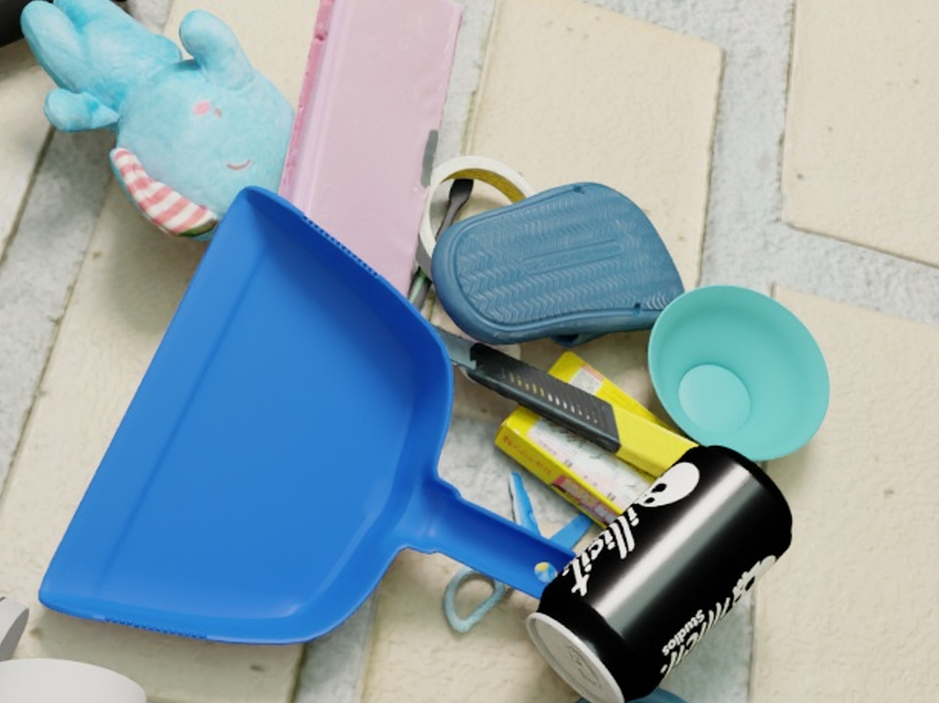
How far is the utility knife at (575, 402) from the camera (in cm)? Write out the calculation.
Edges: (431, 328), (684, 453)
Physical size parallel to the image plane: about 16.8 cm
Apparent size = sqrt((684 - 431)^2 + (453 - 328)^2) = 282 px
Focal length: about 1410 px
Depth = focal length * physical size / apparent size = 1410 * 16.8 / 282 = 84.0 cm
